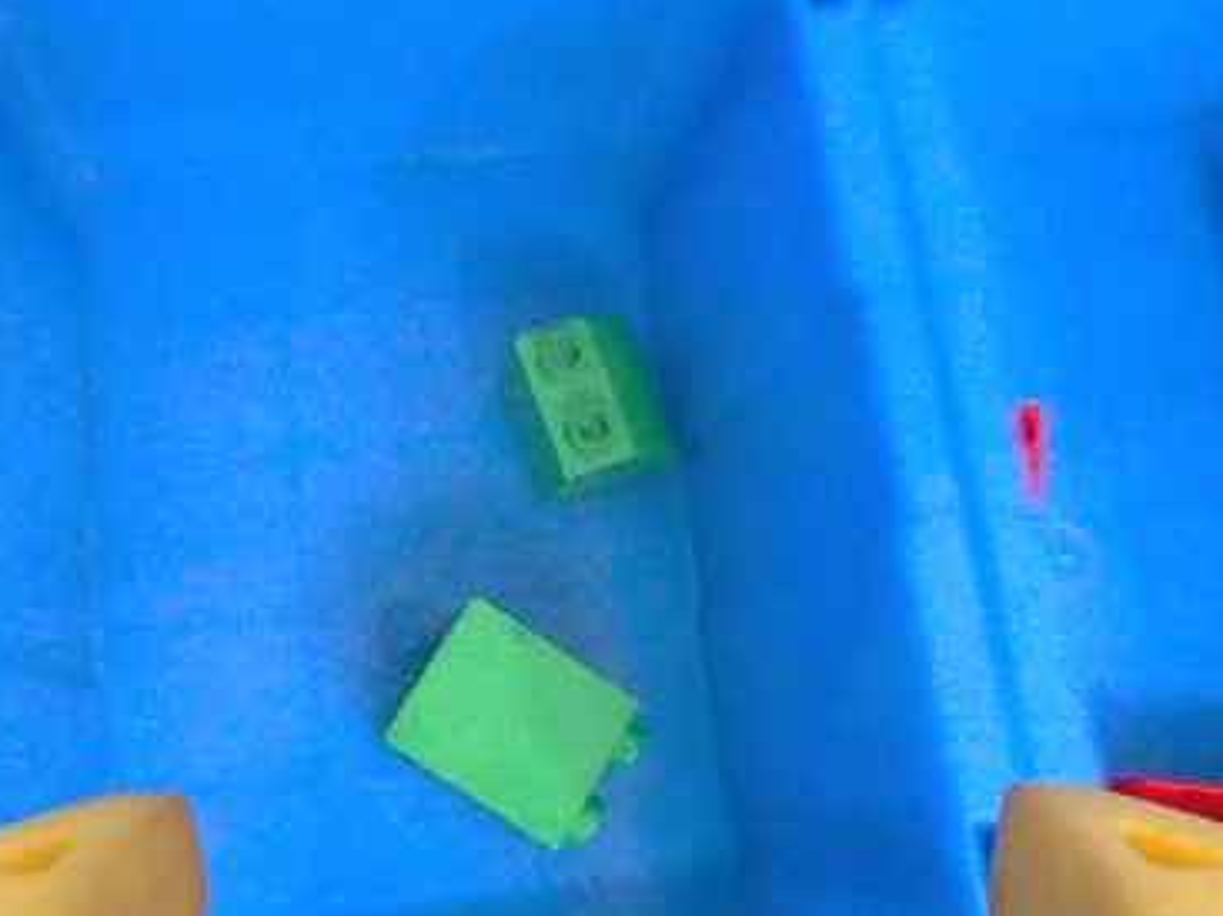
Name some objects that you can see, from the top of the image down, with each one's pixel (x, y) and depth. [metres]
green toy brick: [583, 399]; 0.269 m
green toy brick: [499, 713]; 0.246 m

